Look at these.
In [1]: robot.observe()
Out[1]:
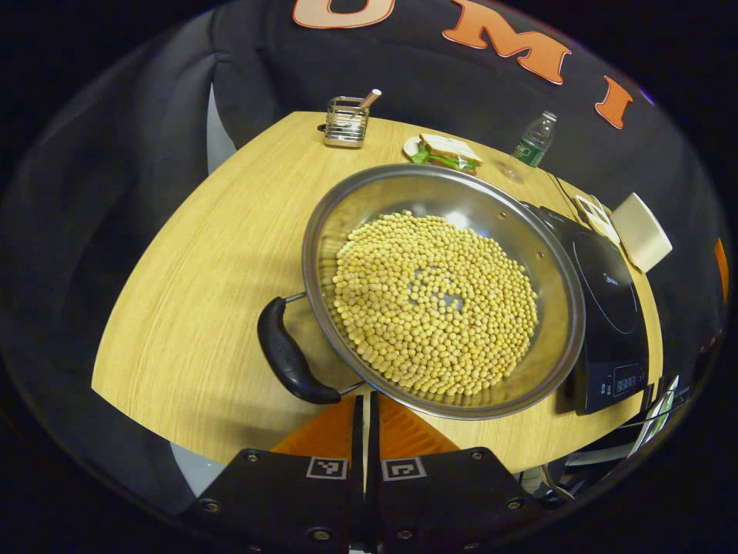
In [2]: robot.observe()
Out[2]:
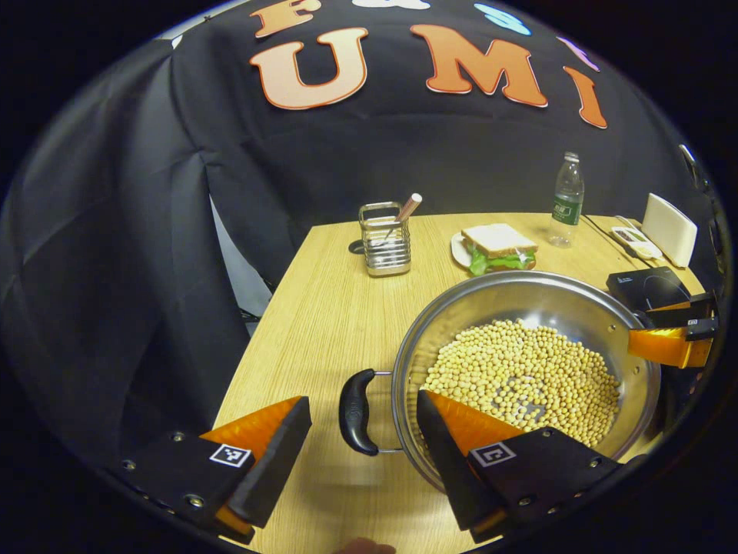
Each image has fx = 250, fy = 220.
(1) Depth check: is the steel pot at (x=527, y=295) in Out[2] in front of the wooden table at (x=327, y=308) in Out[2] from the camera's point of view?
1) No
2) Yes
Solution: 2)
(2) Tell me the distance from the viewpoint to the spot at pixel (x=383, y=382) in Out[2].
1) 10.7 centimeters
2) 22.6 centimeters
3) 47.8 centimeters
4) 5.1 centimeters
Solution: 2)
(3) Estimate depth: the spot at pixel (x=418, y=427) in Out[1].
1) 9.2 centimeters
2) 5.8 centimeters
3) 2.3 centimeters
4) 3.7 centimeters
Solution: 1)
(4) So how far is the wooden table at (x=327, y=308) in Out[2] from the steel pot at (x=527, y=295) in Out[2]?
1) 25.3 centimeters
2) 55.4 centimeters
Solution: 1)
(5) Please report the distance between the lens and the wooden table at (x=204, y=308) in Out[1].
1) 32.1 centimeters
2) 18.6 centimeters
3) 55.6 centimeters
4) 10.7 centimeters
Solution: 2)
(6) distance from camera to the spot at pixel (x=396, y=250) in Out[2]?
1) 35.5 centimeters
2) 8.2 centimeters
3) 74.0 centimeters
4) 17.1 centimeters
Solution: 1)
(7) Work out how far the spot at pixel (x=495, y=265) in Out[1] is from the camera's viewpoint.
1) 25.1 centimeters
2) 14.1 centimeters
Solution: 1)
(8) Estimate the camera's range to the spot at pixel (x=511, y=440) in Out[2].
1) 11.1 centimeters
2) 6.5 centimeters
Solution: 2)
